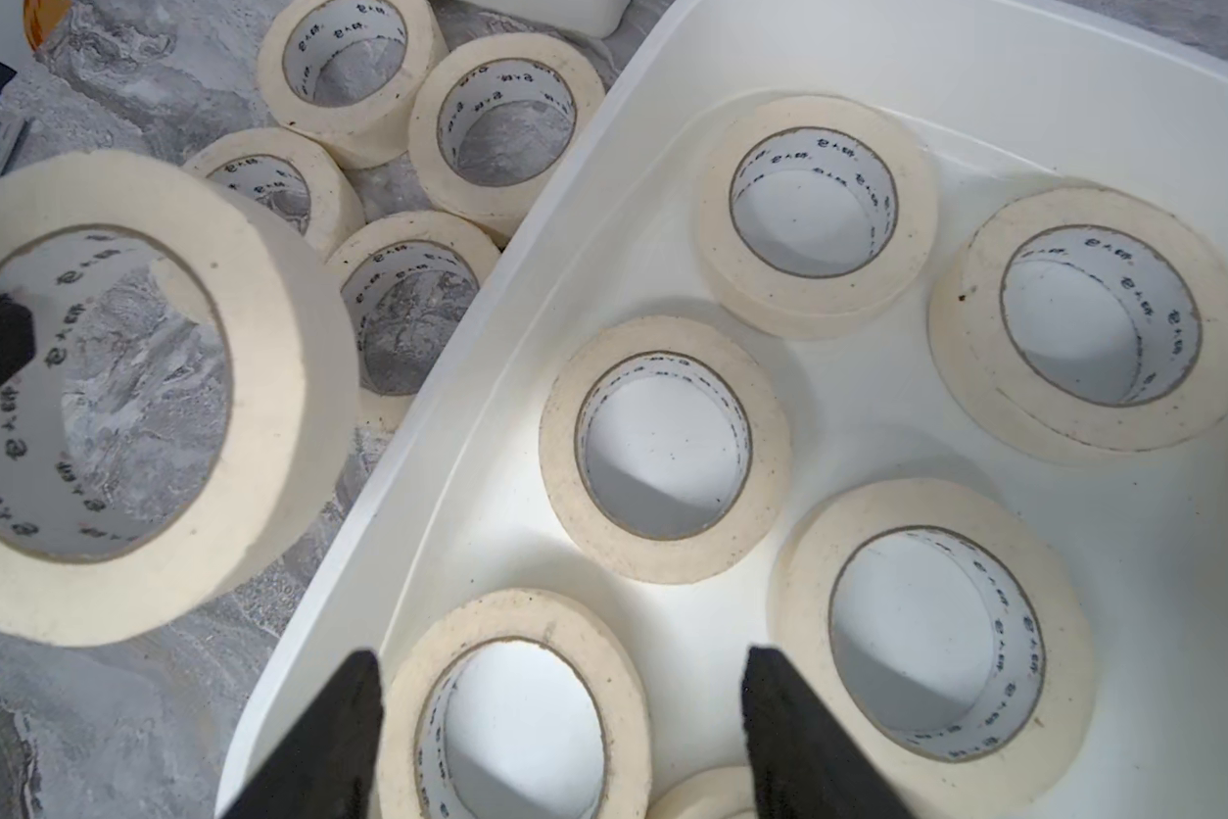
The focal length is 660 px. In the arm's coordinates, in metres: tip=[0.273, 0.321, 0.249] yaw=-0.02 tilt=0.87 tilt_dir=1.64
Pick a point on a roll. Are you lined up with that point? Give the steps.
Roll: pixel (512, 756)
Spot straight below the gripper: (622, 639)
Gap right in the picture ~ -0.052 m
Gap up in the picture ~ -0.047 m
Picture right, in the arm's axes = (cos(yaw), sin(yaw)) = (cos(-0.02), sin(-0.02)) = (1.000, -0.020)
Picture up, in the arm's axes = (-sin(yaw), cos(yaw)) = (0.020, 1.000)
Move = gap right * picture right + gap up * picture up = -0.052 * (1.000, -0.020) + (-0.047) * (0.020, 1.000) = (-0.053, -0.046) m
New position = tip + move = (0.273, 0.321) + (-0.053, -0.046) = (0.220, 0.275) m
Length of the move = sqrt((-0.053)**2 + (-0.046)**2) = 0.070 m
Lined up (within 0.02 m)? 0.070 >= 0.02, so no
